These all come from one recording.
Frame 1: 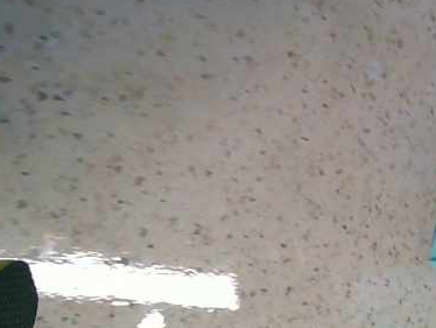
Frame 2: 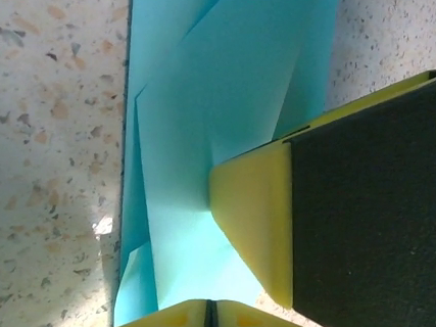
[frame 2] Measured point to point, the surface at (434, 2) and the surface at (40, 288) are 24.5cm apart.
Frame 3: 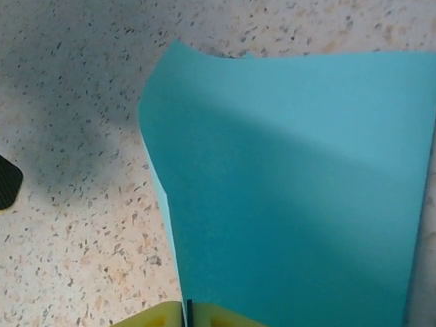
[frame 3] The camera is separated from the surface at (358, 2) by 14.4cm.
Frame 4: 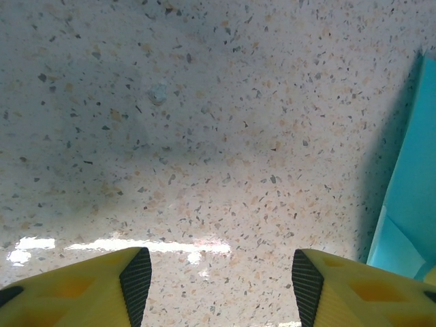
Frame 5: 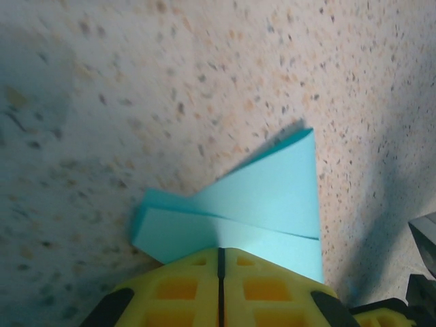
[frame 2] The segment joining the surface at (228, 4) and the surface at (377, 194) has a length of 7.3cm.
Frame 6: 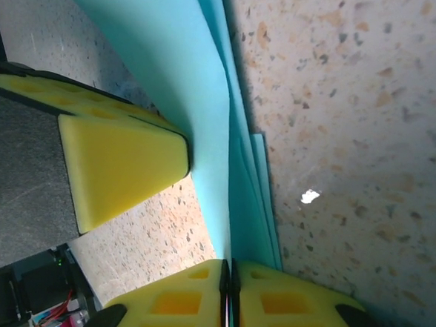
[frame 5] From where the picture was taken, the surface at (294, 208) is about 11.5cm away.
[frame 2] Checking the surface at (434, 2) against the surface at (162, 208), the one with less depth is the surface at (162, 208).
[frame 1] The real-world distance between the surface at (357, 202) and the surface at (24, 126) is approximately 13.5cm.
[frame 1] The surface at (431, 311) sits 24.4cm from the camera.
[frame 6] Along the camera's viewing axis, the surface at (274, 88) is 7.0cm out.
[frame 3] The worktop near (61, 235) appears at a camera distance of 17.3cm.
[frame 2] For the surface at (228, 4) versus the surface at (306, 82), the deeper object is the surface at (306, 82).
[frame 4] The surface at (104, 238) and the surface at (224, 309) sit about 8.1cm from each other.
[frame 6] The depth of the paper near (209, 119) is 8.9cm.
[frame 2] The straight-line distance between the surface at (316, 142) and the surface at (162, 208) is 5.2cm.
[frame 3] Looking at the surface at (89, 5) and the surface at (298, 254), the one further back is the surface at (89, 5).
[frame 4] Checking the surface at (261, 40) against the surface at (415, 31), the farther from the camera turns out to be the surface at (415, 31).
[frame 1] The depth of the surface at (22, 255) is 14.2cm.
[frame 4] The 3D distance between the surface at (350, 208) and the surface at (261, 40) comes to 11.9cm.
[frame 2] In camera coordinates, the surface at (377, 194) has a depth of 6.7cm.
